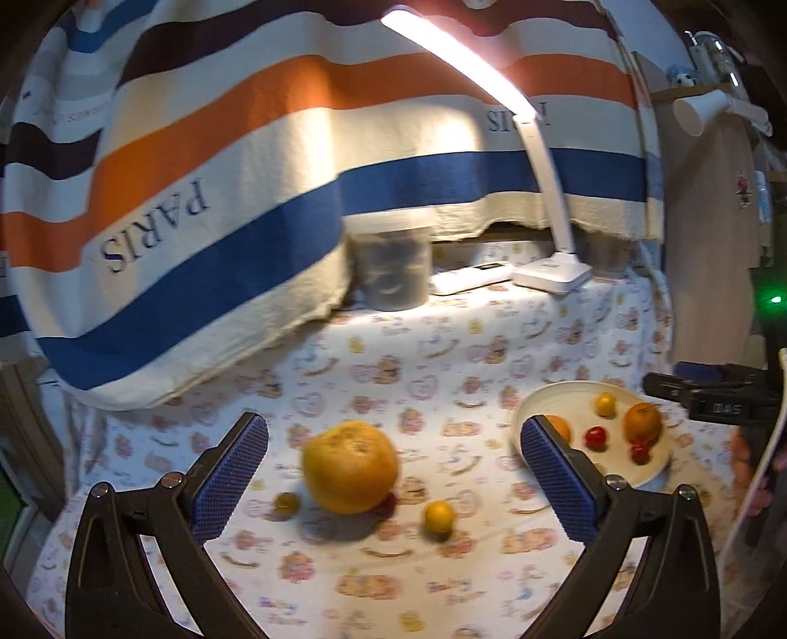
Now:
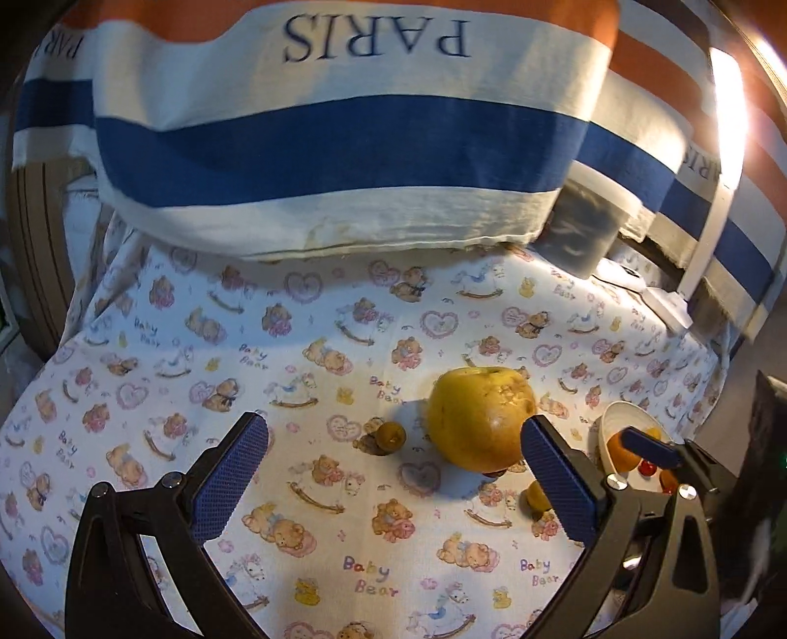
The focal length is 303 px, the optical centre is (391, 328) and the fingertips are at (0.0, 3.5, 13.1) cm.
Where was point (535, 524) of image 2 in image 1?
[443, 546]
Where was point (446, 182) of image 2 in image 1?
[231, 306]
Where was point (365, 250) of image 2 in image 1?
[208, 377]
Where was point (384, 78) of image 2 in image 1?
[168, 256]
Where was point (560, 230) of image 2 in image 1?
[370, 279]
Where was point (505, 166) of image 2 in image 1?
[265, 269]
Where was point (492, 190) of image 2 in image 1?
[263, 294]
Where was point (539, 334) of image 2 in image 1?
[400, 375]
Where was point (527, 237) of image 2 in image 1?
[323, 308]
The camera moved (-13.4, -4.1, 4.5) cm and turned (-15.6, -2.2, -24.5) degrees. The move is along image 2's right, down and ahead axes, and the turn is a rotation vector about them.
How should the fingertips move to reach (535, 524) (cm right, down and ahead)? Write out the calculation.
In image 1: (443, 546)
Lens distortion: too large to triangulate
Depth ≈ 19.1 cm
Right of the camera ≈ 11.9 cm
Down from the camera ≈ 16.2 cm
From the fingertips = (right, down, depth) − fingertips = (11.9, 16.2, 19.1) − (0.0, 3.5, 13.1) = (11.9, 12.7, 6.0) cm
Between the fingers? no
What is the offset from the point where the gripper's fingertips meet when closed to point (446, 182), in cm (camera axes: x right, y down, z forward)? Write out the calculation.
In image 1: (231, 306)
Lens distortion: too large to triangulate
Depth ≈ 17.8 cm
Right of the camera ≈ 3.6 cm
Down from the camera ≈ -9.5 cm
From the fingertips = (right, down, depth) − fingertips = (3.6, -9.5, 17.8) − (0.0, 3.5, 13.1) = (3.6, -13.0, 4.7) cm
Between the fingers? no
